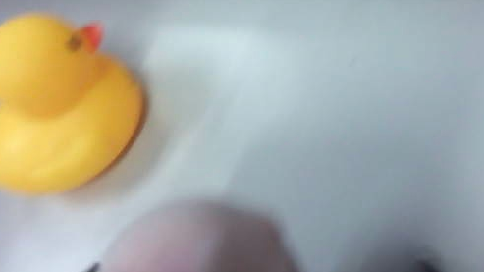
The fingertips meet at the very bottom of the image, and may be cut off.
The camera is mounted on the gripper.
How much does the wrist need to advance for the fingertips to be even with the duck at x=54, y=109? 0.043 metres.
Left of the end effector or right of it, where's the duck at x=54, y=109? Left.
